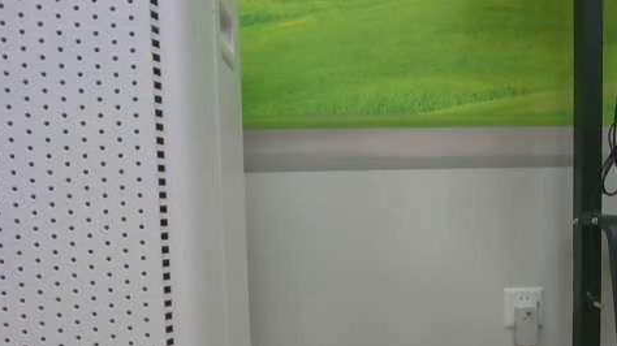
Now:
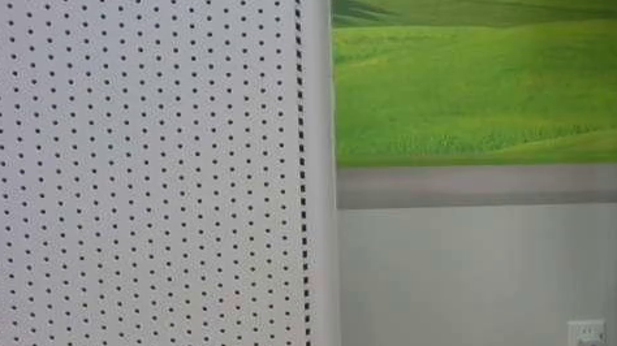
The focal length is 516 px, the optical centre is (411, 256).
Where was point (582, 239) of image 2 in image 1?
[518, 204]
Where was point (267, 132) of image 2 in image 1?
[118, 52]
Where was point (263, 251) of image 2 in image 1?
[116, 177]
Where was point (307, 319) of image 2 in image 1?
[166, 249]
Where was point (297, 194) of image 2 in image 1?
[151, 118]
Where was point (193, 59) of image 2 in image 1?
out of view
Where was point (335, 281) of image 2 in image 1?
[205, 216]
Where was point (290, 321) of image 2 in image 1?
[146, 250]
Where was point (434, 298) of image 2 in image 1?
[365, 263]
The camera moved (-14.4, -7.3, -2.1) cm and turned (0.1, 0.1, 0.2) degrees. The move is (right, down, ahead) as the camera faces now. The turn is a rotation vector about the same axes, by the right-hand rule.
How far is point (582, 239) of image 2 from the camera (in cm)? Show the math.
Match in image 1: (518, 204)
Lens distortion: small
With the camera's turn undone = (518, 204) rotated by (-0.1, -0.1, -0.2) degrees = (517, 205)
Disparity in x = 517 − 582 = -65 px
Pixels from centre = 517 − 411 = 106 px
Depth = (focal length × move right − pixels from centre × move ahead) / disparity = (516 × (-14.4) − 106 × (-2.1)) / (-65) = (-7430.4 − (-222.6)) / (-65) = -7207.8 / (-65) = 110.9 cm
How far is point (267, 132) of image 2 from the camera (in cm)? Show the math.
Match in image 1: (118, 52)
Lens distortion: small
With the camera's turn undone = (118, 52) rotated by (-0.1, -0.1, -0.2) degrees = (116, 54)
Disparity in x = 116 − 267 = -151 px
Pixels from centre = 116 − 411 = -295 px
Depth = (focal length × move right − pixels from centre × move ahead) / disparity = (516 × (-14.4) − (-295) × (-2.1)) / (-151) = (-7430.4 − 619.5) / (-151) = -8049.9 / (-151) = 53.3 cm
